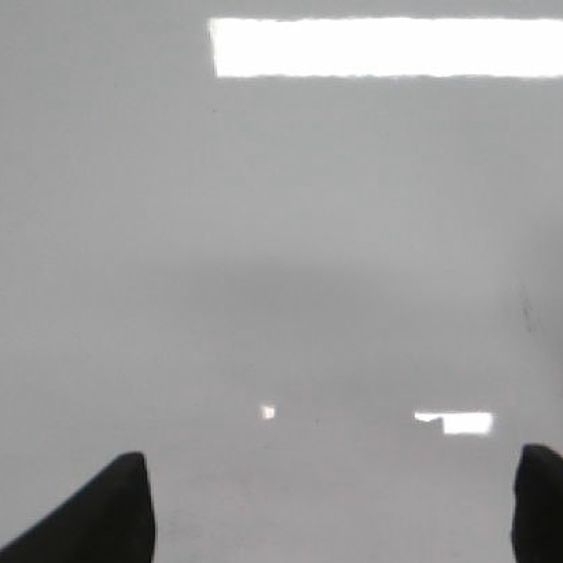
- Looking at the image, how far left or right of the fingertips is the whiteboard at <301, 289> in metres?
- Left by 0.016 meters.
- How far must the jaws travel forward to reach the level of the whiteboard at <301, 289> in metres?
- 0.204 meters.
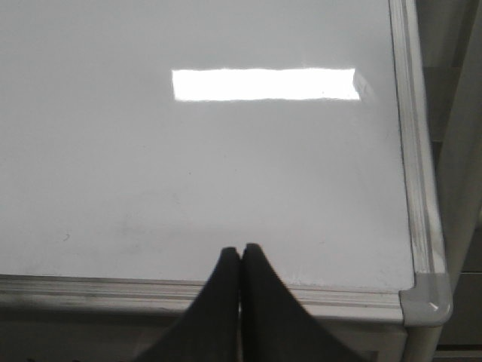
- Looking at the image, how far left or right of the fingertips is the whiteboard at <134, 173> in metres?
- Left by 0.075 meters.
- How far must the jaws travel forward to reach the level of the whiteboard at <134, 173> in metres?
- 0.143 meters.
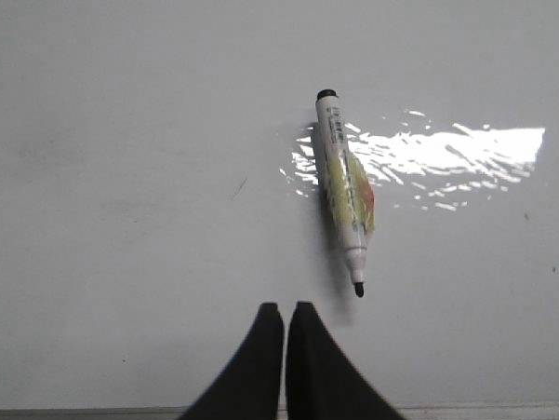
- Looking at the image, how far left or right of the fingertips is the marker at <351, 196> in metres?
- Right by 0.039 meters.
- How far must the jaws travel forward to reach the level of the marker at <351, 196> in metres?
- 0.148 meters.
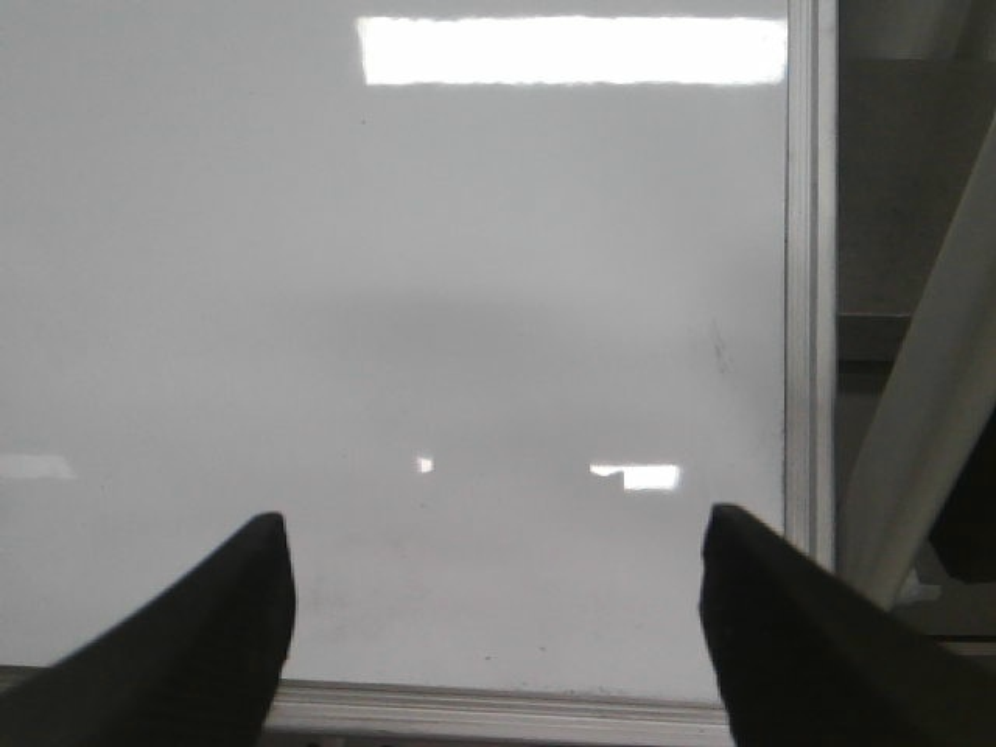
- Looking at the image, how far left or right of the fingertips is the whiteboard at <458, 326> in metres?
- Left by 0.017 meters.
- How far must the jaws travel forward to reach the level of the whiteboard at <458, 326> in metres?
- 0.204 meters.
